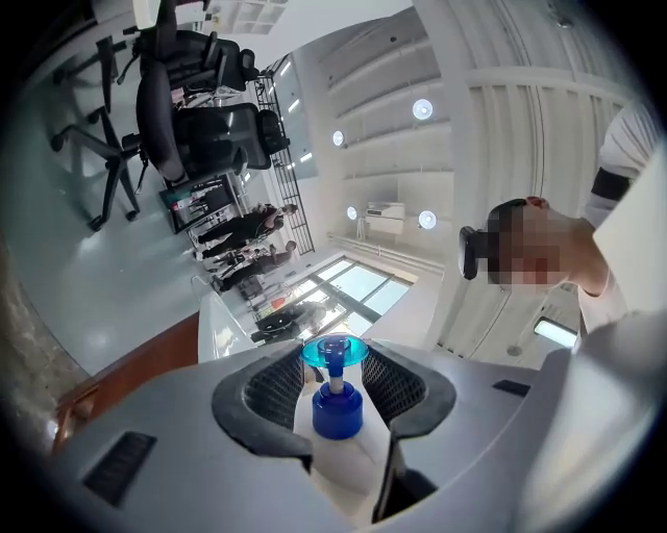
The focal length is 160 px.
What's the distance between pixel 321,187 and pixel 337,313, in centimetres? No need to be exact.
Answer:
approx. 534 centimetres
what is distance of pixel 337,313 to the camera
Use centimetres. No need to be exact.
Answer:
approx. 439 centimetres
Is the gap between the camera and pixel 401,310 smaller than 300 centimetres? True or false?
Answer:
false
